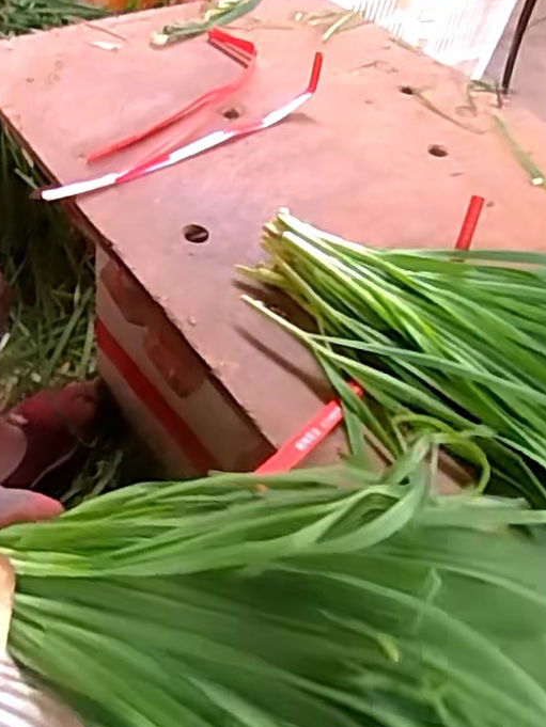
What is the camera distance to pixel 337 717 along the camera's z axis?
36.1 centimetres

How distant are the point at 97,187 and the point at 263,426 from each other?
0.268 m

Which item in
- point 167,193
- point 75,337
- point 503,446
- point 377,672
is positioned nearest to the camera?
point 377,672

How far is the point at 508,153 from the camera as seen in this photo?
77.5 centimetres

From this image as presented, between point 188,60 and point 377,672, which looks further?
point 188,60

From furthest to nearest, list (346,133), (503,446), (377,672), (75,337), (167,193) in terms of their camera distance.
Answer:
(75,337) > (346,133) > (167,193) > (503,446) > (377,672)

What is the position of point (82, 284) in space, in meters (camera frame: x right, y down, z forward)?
(-0.268, -0.113, 1.027)

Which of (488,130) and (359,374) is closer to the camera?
(359,374)

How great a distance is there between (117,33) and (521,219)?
49.4 centimetres

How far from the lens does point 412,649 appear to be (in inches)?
14.24

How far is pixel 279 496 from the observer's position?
392mm

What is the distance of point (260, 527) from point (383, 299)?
0.236 m

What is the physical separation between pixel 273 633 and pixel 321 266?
0.278 meters

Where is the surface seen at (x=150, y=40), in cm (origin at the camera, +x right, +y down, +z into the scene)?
(-14.4, -38.7, 82.6)

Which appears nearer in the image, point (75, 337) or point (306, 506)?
point (306, 506)

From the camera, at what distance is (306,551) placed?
0.372 m

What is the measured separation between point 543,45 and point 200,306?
1.513 meters

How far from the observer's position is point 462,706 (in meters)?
0.377

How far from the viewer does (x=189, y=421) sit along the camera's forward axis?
780mm

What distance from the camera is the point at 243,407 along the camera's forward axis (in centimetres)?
52.3

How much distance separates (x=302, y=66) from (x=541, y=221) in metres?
0.309

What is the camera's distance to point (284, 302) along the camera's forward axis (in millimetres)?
581

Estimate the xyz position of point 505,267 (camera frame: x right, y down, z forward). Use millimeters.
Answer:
(185, -82, 625)
